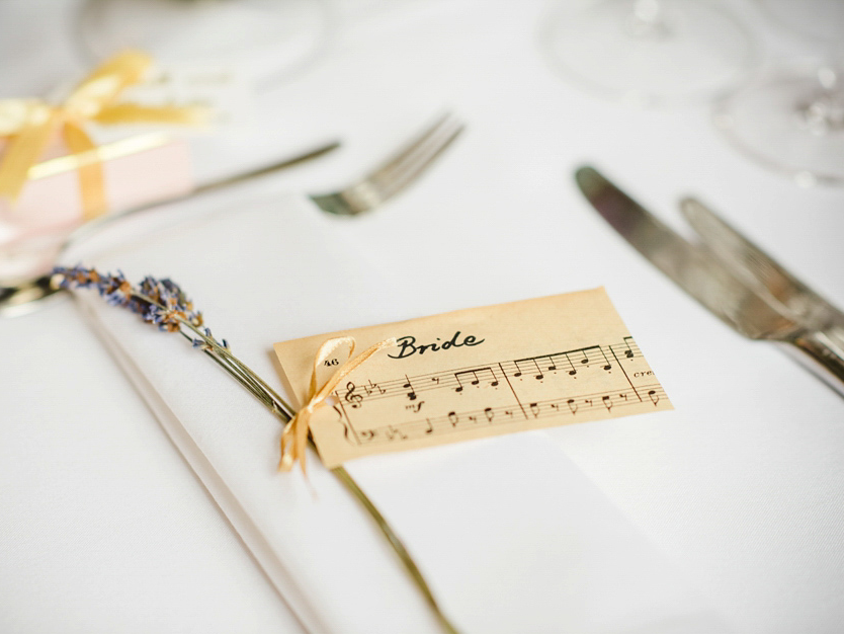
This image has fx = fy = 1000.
1. Tell which is farther away: the cream paper ribbon at (321,397) or the pink gift box at (61,181). Answer in JSON.
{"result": "pink gift box"}
2. Find the distance between the gold ribbon on pink box at (72,126) and the camera. (in centimetres) Answer in JSON.
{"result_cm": 27}
3. Length of the straight line joining the gold ribbon on pink box at (72,126) and the cream paper ribbon at (321,397) in centimetres? Answer in JSON.
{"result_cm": 11}
4. How much distance separates the camera from the dried lavender sprig at (170,319) in centimetres? Answer in JSON.
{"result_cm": 23}
5. Distance of the dried lavender sprig at (170,319) relative to pixel (424,201) in centimetres? Answer in JSON.
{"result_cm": 9}
6. Depth to pixel (424,201), please. (in centimetres) Answer in JSON.
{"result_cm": 29}
7. Depth to pixel (746,453), please. (in centimetres) Answer in JSON.
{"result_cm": 23}
8. What distance is pixel (786,140) from the camera at in centimetres? Answer in JSON.
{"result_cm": 31}
